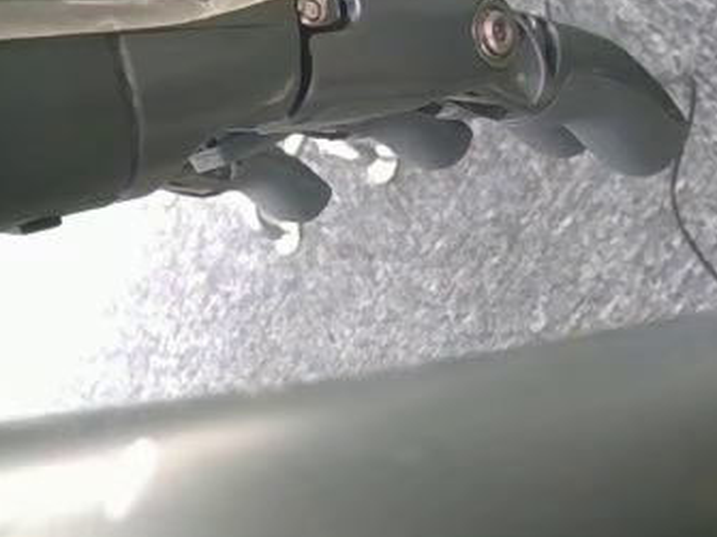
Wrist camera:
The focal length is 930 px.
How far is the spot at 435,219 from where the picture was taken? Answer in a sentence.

The camera is 94.6cm from the spot at 435,219.

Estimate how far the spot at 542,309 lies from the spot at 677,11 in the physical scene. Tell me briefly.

~26.9cm

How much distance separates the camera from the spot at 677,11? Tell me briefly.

Close to 76.6cm.

